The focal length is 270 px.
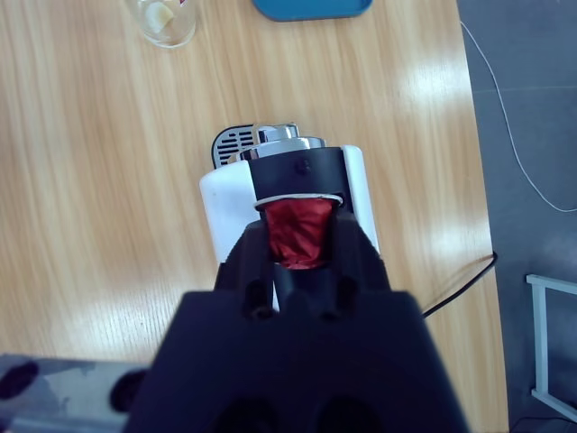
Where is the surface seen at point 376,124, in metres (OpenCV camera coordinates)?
(0.114, -0.148, 0.380)

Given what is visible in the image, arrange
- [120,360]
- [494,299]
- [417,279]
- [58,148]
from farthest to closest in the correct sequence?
[494,299]
[417,279]
[120,360]
[58,148]

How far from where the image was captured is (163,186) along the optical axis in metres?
0.315

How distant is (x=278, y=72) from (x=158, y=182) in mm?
203

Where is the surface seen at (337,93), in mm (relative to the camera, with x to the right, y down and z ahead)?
(57, -185, 364)

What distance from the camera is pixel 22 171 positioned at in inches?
10.96

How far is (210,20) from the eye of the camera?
1.048 feet

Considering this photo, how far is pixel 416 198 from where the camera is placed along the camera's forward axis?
0.403 m

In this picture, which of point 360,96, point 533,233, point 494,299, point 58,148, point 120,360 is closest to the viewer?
point 58,148

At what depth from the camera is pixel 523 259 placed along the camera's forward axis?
1.455 meters

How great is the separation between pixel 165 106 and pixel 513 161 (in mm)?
1727

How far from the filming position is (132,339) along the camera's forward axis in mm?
314

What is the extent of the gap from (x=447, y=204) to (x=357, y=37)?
27.7cm

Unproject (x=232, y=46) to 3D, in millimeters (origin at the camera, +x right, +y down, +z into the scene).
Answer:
(-78, -224, 327)

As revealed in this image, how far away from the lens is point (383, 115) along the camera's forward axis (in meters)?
0.382

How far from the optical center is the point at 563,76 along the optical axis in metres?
1.494

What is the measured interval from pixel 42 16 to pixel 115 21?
7.8 cm

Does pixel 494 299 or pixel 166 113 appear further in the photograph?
pixel 494 299

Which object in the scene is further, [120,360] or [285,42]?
[285,42]

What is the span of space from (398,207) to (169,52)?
358mm

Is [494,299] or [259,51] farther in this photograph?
[494,299]

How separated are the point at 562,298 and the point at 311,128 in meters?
1.984

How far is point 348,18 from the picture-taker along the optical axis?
0.363 metres
